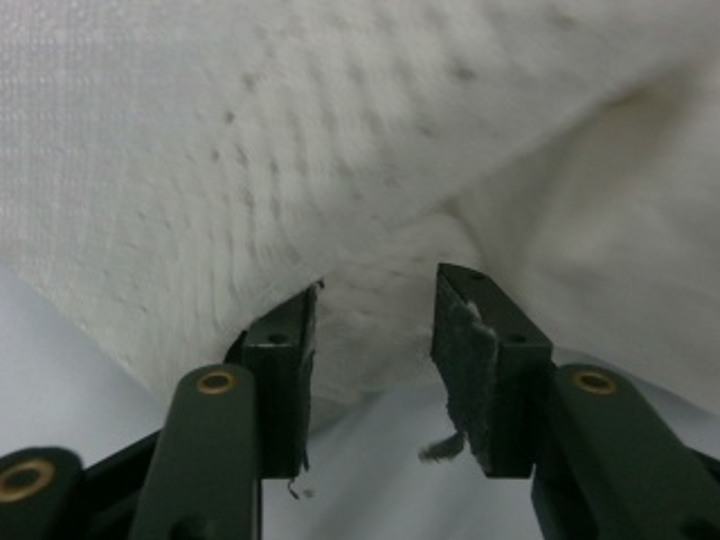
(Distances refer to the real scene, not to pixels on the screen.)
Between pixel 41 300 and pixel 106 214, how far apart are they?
0.067 metres

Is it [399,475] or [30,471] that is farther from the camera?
[399,475]

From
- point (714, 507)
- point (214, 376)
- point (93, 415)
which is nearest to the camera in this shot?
point (714, 507)

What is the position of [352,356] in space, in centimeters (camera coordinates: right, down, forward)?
(-0.2, 2.0, 11.1)

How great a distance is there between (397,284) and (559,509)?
5.6 centimetres

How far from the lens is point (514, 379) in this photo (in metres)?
0.073

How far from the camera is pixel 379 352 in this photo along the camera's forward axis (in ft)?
0.365

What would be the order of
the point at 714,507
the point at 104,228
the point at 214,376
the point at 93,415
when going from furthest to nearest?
the point at 93,415 > the point at 104,228 > the point at 214,376 > the point at 714,507

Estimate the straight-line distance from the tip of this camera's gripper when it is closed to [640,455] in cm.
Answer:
6.6

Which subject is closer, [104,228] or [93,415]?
[104,228]

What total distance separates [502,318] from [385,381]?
3.9 cm

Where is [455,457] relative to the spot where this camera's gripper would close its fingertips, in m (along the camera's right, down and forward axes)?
(0.020, 0.039, 0.008)

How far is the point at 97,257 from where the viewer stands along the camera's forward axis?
0.098 m

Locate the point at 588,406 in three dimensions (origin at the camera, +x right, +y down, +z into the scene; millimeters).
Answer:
(29, 17, 63)

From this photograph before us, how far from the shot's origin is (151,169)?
0.091m

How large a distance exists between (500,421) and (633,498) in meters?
0.025

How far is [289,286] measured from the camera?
0.295 ft

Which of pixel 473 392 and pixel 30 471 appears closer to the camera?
pixel 30 471

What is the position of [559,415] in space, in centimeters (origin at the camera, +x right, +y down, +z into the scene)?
(2.6, 1.9, 6.5)

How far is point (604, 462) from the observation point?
0.180ft

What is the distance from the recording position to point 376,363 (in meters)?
0.111

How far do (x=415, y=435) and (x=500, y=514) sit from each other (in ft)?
0.097

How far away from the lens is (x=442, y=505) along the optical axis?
0.120 metres

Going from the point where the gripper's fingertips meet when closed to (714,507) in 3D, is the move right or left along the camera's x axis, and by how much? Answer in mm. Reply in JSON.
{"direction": "right", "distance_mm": 31}

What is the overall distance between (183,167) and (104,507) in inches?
2.26

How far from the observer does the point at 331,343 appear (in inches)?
4.36
